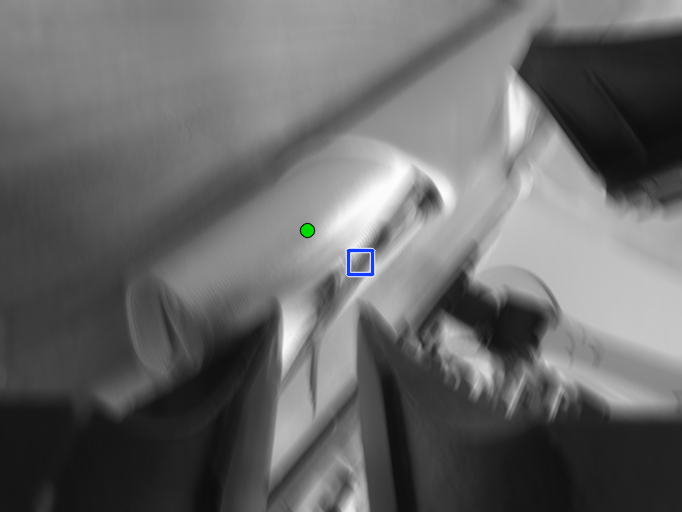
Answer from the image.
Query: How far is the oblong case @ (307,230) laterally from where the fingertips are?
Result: Left 0.2 centimeters
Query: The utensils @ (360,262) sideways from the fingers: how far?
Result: Right 1.5 centimeters
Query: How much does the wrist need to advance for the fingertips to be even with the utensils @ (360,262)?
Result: 2.4 centimeters
